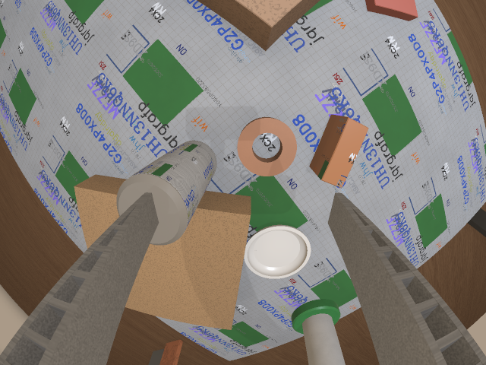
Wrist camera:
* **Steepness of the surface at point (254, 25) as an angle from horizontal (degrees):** 90
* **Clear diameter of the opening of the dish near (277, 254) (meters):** 0.081
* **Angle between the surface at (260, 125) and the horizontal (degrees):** 0
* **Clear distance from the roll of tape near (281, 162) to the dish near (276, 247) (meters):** 0.067
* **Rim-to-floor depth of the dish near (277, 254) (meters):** 0.011
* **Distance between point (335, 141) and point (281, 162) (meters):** 0.062
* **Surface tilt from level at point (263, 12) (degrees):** 0
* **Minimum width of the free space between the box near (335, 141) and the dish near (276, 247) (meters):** 0.076
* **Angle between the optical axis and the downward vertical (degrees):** 20
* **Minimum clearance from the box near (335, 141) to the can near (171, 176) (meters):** 0.108
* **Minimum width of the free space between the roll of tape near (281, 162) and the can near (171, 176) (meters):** 0.027
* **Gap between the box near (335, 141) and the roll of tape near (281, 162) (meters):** 0.025
